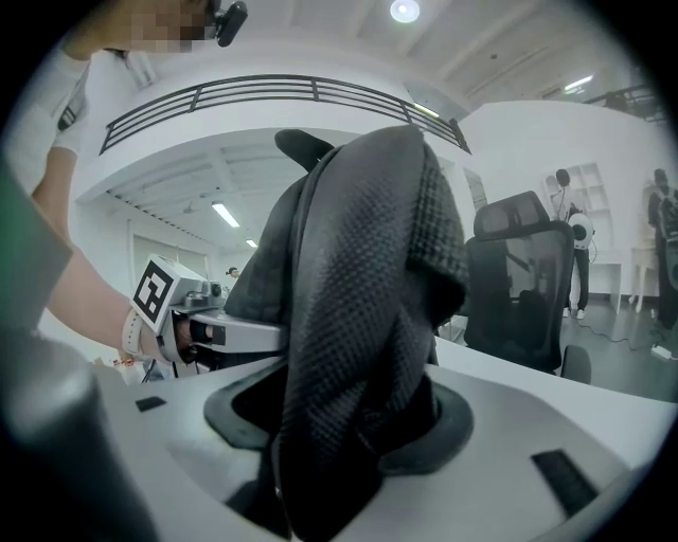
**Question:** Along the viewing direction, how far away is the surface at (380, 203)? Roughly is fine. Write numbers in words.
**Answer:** Eleven centimetres.

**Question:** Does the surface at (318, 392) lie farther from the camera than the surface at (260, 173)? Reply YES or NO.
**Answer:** NO.

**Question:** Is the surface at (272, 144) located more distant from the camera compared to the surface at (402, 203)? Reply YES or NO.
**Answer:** YES.

